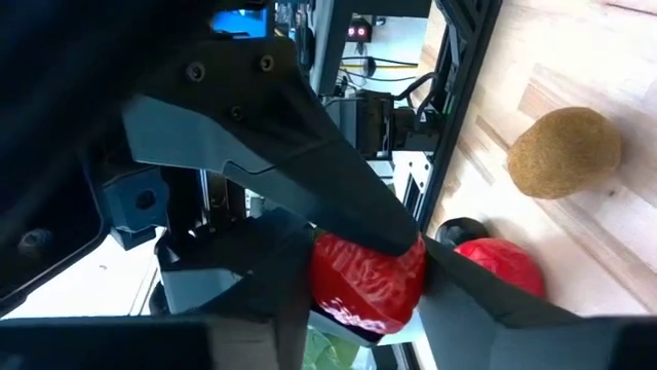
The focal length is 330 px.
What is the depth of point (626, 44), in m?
0.214
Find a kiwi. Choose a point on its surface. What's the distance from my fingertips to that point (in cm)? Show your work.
Where the fingertips would meet: pixel (362, 246), depth ≈ 11.0 cm
Kiwi: pixel (565, 154), depth ≈ 21.2 cm
Ahead = object depth - fingertip depth = 21.2 - 11.0 = 10.2 cm
Right of the fingertips ≈ 14.0 cm
Down from the fingertips ≈ -4.0 cm
Straight-line distance = √(ahead² + right² + down²) = √(10.2² + 14.0² + (-4.0)²) = 17.8 cm
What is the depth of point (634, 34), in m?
0.209
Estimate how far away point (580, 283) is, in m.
0.249
